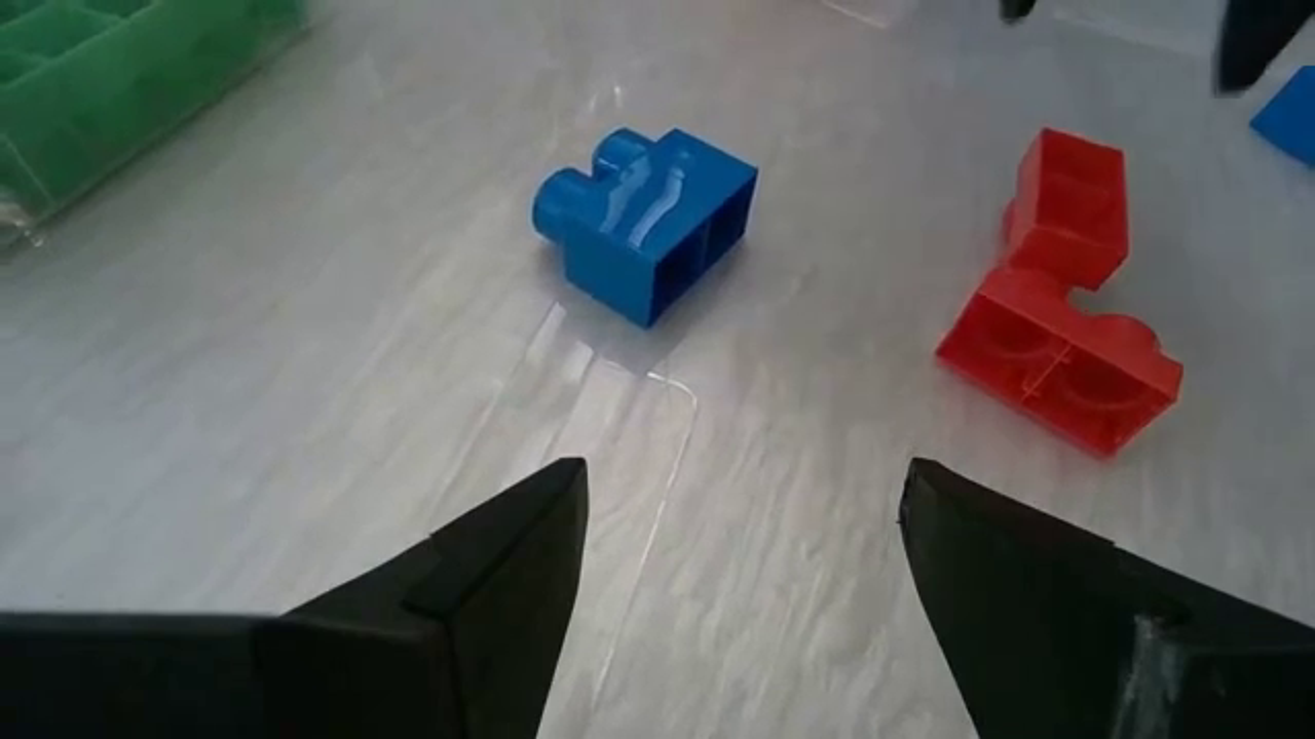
**If a pointer landed on the blue block @ [646, 218] when it was meant for the red block @ [1065, 214], which direction would correct it, left or right?**
right

**If every pixel's y is replaced by the image height minus y, which side of the blue block @ [646, 218] does the red block @ [1065, 214] land on, left or right?**
right

